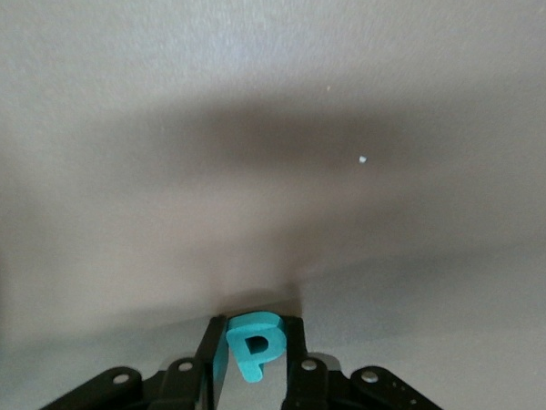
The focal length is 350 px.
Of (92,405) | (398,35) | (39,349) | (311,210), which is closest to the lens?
(92,405)

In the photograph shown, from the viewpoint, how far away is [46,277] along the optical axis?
0.492 ft

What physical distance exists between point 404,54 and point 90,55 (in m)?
0.107

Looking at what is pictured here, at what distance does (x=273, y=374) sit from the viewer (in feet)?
0.545

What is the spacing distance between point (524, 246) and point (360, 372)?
9.1cm

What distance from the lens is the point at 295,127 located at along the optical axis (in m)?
0.128

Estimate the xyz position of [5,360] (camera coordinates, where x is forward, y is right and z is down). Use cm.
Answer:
(16.5, -12.5, 7.2)

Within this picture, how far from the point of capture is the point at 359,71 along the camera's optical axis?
12.1 cm

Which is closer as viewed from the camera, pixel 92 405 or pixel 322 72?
pixel 92 405

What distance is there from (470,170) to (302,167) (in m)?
0.064

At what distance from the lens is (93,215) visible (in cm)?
14.0

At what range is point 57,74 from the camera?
4.82 inches

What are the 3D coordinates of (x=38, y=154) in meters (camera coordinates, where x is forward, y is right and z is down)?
(0.132, -0.088, -0.019)

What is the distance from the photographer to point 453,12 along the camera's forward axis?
0.115 meters

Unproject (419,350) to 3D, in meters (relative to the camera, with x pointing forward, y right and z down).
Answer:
(0.162, 0.068, 0.067)

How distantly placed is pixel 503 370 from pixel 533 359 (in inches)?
0.56

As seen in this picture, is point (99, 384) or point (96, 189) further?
point (96, 189)

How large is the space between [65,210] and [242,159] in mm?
74

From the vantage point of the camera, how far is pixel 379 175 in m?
0.134

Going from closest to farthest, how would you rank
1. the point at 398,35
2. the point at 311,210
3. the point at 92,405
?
the point at 92,405 → the point at 398,35 → the point at 311,210

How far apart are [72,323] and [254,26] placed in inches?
5.75

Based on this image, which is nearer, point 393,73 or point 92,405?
point 92,405

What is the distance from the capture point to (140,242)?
14.4 centimetres
